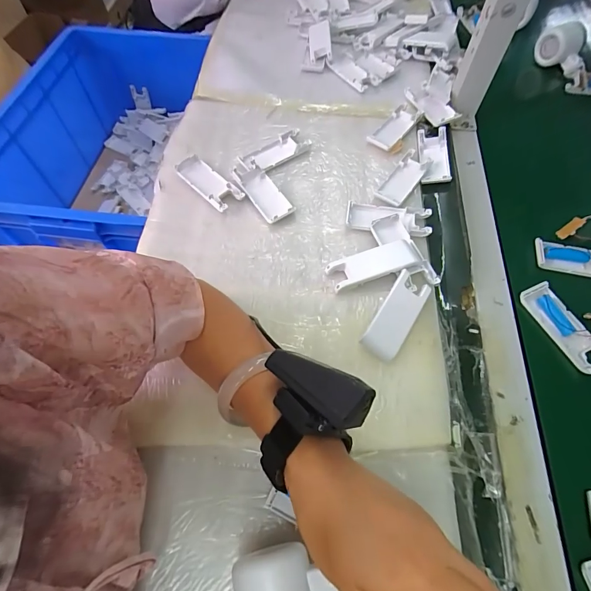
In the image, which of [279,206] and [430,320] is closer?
[430,320]

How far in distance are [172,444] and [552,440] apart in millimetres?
379

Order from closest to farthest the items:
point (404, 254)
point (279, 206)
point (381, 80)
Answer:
point (404, 254) → point (279, 206) → point (381, 80)

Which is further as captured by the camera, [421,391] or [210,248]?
[210,248]

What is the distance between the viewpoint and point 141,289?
0.857 feet

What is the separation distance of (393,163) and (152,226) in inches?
13.40

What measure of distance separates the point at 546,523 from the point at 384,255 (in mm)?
290

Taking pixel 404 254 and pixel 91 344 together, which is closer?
pixel 91 344

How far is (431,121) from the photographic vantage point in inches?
21.72

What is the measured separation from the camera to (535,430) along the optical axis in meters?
0.353

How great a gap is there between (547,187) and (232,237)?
0.554 meters

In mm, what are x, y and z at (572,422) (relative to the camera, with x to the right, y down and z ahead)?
(293, 134, 382)

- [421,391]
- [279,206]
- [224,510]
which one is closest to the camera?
[224,510]

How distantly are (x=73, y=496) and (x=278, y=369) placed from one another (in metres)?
0.138

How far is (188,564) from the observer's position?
0.298m

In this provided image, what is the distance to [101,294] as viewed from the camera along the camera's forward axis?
234 mm

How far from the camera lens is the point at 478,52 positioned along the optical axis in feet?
1.626

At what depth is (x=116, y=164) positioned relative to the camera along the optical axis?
2.796 ft

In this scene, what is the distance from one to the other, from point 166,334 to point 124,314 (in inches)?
1.48

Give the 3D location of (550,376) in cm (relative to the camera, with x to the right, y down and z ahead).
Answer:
(28.4, 9.0, 40.2)

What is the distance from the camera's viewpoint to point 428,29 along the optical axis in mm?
637

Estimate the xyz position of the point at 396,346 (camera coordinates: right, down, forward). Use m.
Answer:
(0.102, 0.052, 0.366)

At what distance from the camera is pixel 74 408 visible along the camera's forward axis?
0.231 meters
